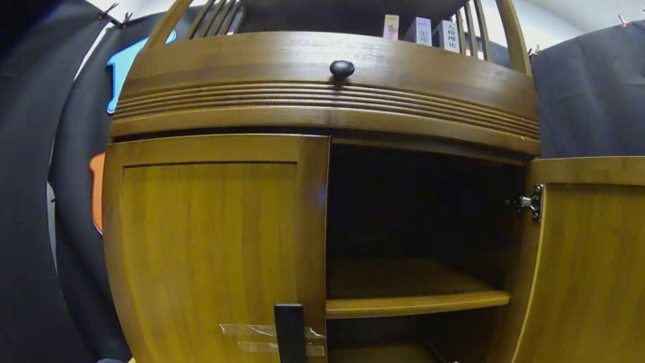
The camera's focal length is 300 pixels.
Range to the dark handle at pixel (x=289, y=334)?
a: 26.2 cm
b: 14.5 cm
a
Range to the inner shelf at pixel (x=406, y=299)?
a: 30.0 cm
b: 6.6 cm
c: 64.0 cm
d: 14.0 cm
a
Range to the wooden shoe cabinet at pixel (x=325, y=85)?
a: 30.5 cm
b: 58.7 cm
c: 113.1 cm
a
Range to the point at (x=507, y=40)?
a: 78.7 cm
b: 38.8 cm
b
